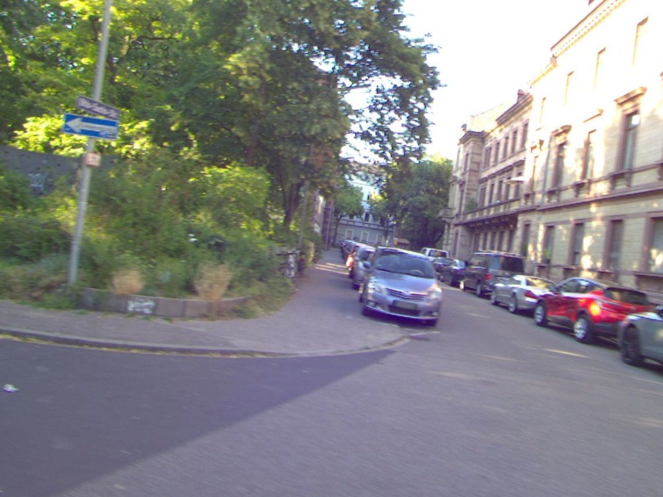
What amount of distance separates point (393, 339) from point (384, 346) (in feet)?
1.87

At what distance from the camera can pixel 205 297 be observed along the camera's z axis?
9.61m

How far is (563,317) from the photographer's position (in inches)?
590

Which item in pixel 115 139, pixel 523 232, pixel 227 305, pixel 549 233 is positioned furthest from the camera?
pixel 523 232

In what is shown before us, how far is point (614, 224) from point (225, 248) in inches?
676

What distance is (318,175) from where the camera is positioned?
1722cm

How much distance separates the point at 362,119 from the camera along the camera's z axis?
76.2ft

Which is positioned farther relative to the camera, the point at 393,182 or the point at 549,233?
the point at 549,233

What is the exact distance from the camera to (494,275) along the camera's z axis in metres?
24.2

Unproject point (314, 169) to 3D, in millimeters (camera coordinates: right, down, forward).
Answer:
(-464, -2258, 17131)

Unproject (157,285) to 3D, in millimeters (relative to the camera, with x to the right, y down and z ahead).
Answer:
(-2875, 593, 9815)

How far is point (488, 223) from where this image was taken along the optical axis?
44.2m

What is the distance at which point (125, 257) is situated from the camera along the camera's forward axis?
11679 millimetres

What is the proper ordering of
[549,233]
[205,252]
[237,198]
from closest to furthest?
[205,252] < [237,198] < [549,233]

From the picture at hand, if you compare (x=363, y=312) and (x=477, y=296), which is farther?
(x=477, y=296)

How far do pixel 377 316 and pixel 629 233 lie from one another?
12.6 metres

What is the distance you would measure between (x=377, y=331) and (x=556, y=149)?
872 inches

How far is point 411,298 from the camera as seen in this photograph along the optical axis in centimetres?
1272

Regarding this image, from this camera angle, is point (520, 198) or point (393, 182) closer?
point (393, 182)

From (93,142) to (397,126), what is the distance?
14.0 m

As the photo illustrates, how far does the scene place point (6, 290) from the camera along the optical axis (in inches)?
371

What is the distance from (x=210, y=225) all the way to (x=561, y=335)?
9.14 m

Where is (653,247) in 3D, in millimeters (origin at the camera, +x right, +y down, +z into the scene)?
(11272, -26, 19362)
